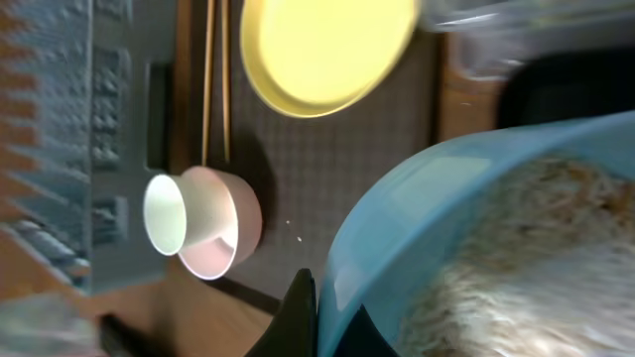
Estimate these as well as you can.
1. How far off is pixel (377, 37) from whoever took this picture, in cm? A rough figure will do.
I'd estimate 26 centimetres.
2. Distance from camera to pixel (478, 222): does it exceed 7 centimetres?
Yes.
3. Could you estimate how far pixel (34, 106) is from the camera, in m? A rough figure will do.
Looks like 0.70 metres.
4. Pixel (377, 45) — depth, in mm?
It's 256 millimetres away.
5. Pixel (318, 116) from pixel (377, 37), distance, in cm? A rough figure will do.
Around 8 centimetres.
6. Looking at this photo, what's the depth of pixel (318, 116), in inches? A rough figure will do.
Close to 11 inches.
